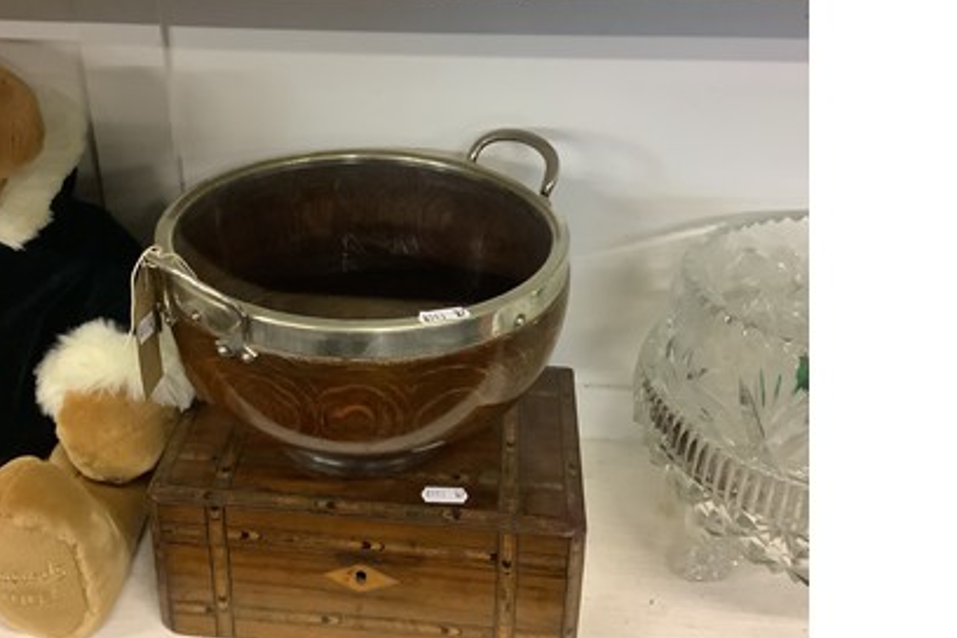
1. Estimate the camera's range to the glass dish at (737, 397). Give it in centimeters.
~110.4 cm
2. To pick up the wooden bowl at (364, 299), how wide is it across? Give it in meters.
~0.229 m
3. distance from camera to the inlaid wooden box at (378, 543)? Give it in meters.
~1.009 m
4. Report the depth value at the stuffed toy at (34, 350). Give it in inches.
~43.3 in
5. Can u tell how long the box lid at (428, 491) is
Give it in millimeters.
~239 mm
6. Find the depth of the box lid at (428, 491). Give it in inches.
~39.8 in
